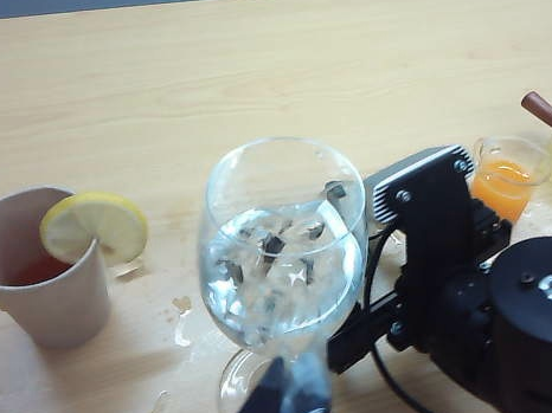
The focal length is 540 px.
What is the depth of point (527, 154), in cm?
55.1
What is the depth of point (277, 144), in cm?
23.6
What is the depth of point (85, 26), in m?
0.629
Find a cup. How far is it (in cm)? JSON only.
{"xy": [59, 302], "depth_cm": 31.8}
